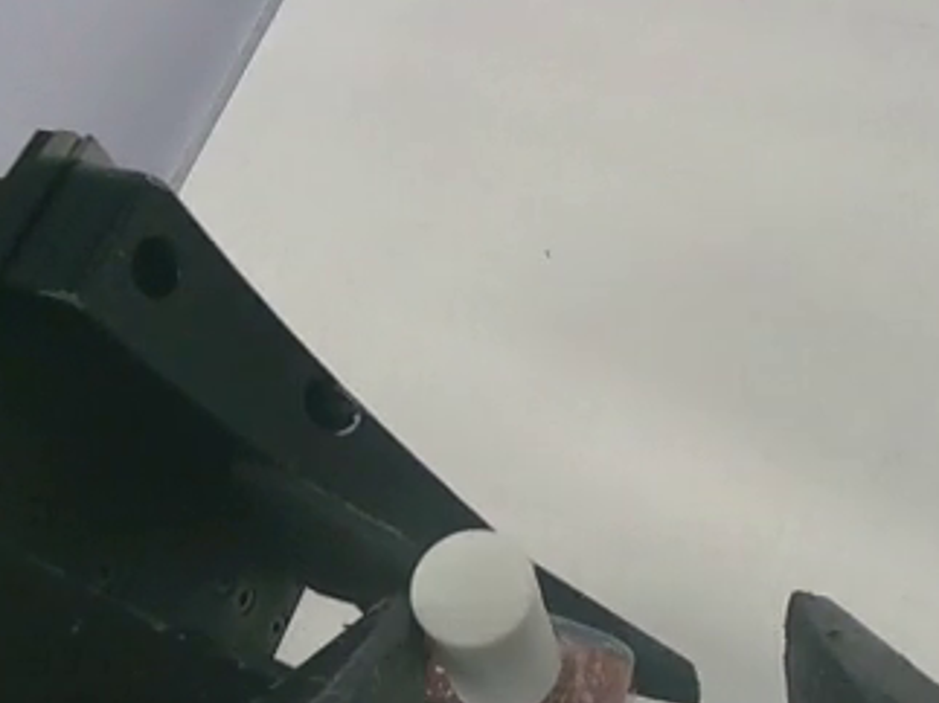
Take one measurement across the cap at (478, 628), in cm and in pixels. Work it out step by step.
Real size ~ 1.5 cm
Endpoints: (433, 652), (539, 598)
Size in the image = sqrt((539 - 433)**2 + (652 - 598)**2) = 119 px
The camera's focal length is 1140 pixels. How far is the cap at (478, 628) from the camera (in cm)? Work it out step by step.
Depth = focal length * real size / size in the image = 1140 * 1.5 / 119 = 14.4 cm
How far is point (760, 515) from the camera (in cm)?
52.8
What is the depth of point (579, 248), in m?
0.611
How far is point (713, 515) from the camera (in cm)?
53.7
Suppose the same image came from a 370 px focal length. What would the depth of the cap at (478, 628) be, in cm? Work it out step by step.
Depth = focal length * real size / size in the image = 370 * 1.5 / 119 = 4.7 cm
